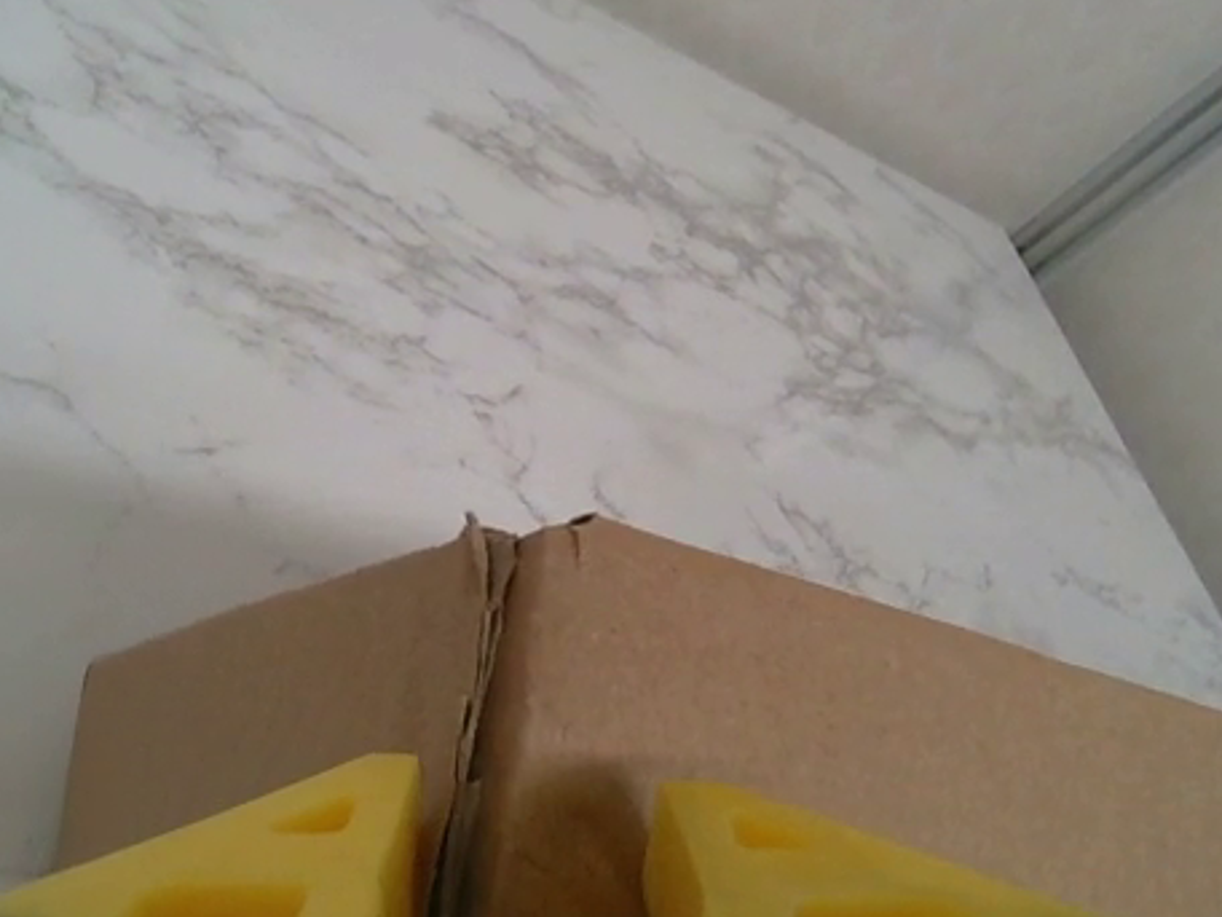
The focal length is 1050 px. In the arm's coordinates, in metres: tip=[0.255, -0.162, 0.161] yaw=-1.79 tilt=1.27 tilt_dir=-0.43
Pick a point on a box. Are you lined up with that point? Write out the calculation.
Box: at (585, 663)
Where the gripper would land, going straight down: (553, 826)
Offset right in the image ≈ -0.002 m
Offset up in the image ≈ 0.013 m
Image right, in the arm's axes = (cos(yaw), sin(yaw)) = (cos(-1.79), sin(-1.79)) = (-0.217, -0.976)
Image up, in the arm's axes = (-sin(yaw), cos(yaw)) = (0.976, -0.217)
Move = offset right × image right + offset up × image up = -0.002 × (-0.217, -0.976) + 0.013 × (0.976, -0.217) = (0.013, -0.001) m
New position = tip + move = (0.255, -0.162) + (0.013, -0.001) = (0.268, -0.163) m
Distance to move = √(0.013² + (-0.001)²) = 0.013 m
Lined up (within 0.02 m)? 0.013 < 0.02, so yes
